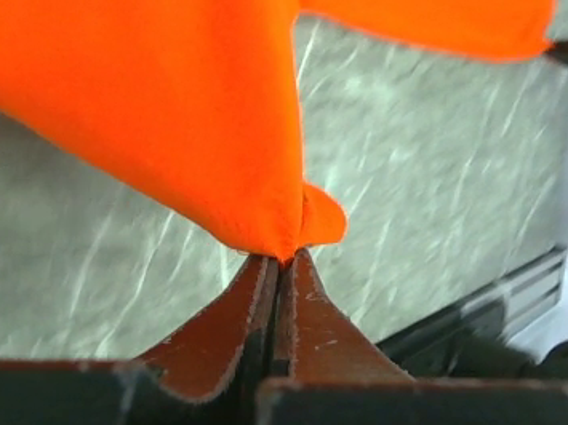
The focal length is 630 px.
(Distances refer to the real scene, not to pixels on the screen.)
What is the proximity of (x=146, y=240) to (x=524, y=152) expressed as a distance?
1.403 feet

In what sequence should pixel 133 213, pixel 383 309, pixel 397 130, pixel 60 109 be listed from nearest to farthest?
pixel 60 109 < pixel 133 213 < pixel 397 130 < pixel 383 309

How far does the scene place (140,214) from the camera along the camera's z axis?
0.863 ft

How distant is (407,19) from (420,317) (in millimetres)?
224

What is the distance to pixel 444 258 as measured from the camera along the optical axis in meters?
0.491

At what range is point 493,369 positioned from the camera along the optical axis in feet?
1.572

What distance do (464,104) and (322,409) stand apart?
46.5cm

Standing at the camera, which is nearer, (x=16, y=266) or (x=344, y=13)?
(x=16, y=266)

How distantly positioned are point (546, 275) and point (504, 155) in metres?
0.217

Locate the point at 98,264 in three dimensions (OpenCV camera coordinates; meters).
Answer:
(-0.073, 0.020, 0.252)

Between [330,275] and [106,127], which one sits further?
[330,275]

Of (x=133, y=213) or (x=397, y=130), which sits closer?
(x=133, y=213)

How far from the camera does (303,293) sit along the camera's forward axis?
0.358 feet

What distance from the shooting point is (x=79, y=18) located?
215mm

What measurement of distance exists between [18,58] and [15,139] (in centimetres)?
2.8

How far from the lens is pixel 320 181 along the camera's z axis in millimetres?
350

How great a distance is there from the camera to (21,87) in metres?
0.208

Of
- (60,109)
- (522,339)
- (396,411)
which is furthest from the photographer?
(522,339)

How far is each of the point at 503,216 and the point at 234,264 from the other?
34.5 cm

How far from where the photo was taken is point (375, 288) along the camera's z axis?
42.0cm

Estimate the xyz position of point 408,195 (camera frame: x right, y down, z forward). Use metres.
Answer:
(0.086, -0.012, 0.430)

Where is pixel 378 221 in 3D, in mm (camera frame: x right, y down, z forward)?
(61, 5, 405)

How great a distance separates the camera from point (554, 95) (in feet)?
2.023
